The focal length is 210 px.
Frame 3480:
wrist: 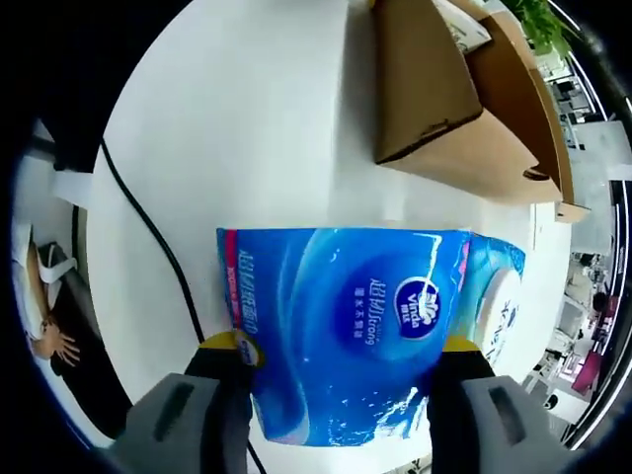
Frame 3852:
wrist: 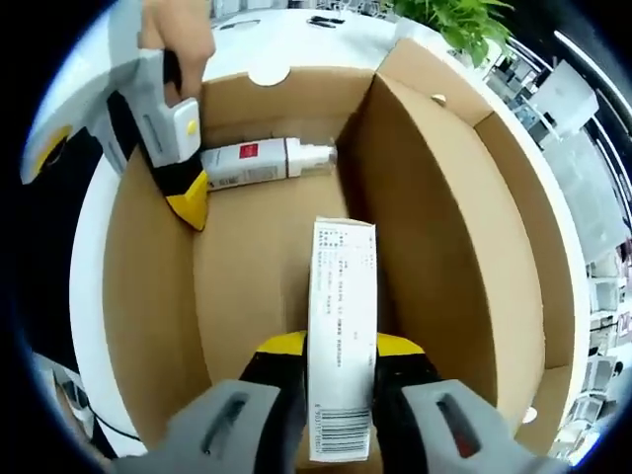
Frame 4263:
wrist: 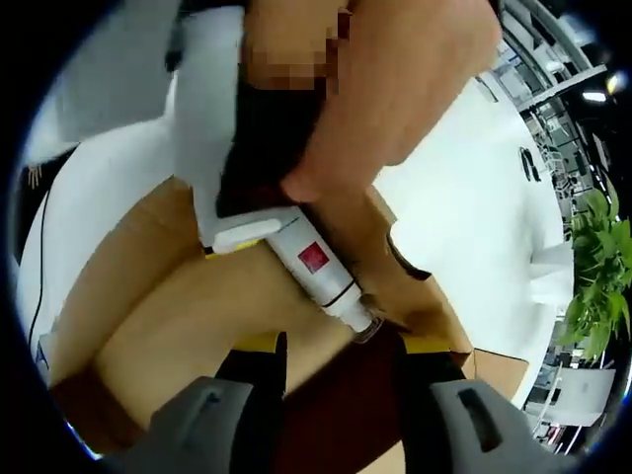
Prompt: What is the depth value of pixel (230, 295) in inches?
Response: 5.3

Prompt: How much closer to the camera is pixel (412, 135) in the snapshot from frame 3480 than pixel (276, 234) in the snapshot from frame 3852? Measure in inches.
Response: 2.4

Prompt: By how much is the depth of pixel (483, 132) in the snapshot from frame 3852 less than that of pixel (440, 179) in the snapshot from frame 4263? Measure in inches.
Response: 2.5

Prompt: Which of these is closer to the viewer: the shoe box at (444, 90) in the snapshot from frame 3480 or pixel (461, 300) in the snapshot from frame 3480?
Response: shoe box at (444, 90) in the snapshot from frame 3480

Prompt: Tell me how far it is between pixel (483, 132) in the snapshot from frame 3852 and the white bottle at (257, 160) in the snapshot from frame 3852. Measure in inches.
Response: 9.3

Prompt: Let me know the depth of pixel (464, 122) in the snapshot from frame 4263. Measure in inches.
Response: 11.5

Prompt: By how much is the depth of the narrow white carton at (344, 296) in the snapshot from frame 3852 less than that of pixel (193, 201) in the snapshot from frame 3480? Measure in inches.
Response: 0.9

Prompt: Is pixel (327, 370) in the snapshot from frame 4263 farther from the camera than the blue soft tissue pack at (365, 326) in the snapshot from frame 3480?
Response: Yes.

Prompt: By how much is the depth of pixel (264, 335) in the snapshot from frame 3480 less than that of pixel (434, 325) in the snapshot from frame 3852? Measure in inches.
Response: 1.6

